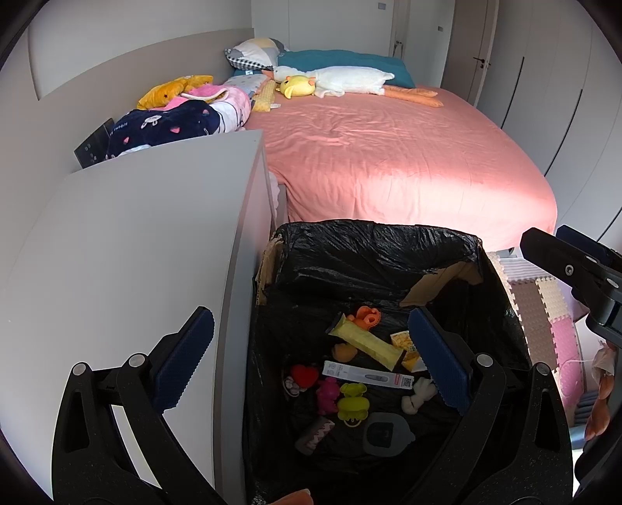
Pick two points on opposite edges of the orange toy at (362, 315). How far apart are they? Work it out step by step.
Real size ≈ 4.5 cm
Opposite edges: (358, 308), (371, 328)
Apparent size = √((371 − 358)² + (328 − 308)²) = 24 px
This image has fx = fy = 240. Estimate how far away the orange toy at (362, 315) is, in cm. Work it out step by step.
Depth = focal length × real size / apparent size = 240 × 4.5 / 24 = 45.0 cm
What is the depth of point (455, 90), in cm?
202.4
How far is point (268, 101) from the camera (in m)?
1.06
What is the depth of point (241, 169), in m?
0.26
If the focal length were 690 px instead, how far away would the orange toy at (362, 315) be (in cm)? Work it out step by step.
Depth = focal length × real size / apparent size = 690 × 4.5 / 24 = 129.4 cm
